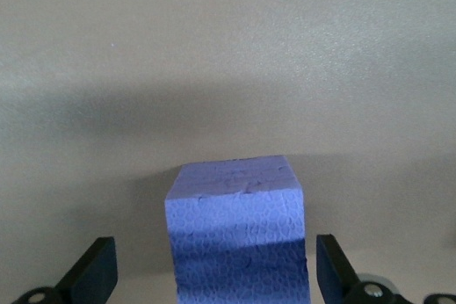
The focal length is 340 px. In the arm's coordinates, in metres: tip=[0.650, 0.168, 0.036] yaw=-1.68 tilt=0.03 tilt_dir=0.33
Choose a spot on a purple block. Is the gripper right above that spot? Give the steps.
Purple block: at (239, 238)
Going straight down, the gripper lands at: (216, 239)
Offset right in the picture ≈ 0.011 m
Offset up in the picture ≈ 0.009 m
Picture right, in the arm's axes = (cos(yaw), sin(yaw)) = (cos(-1.68), sin(-1.68)) = (-0.109, -0.994)
Picture up, in the arm's axes = (-sin(yaw), cos(yaw)) = (0.994, -0.109)
Move = offset right × picture right + offset up × picture up = 0.011 × (-0.109, -0.994) + 0.009 × (0.994, -0.109) = (0.008, -0.012) m
Goal = tip + move = (0.650, 0.168) + (0.008, -0.012) = (0.658, 0.156) m
Length of the move = √(0.008² + (-0.012)²) = 0.014 m
Lined up (within 0.02 m)? 0.014 < 0.02, so yes
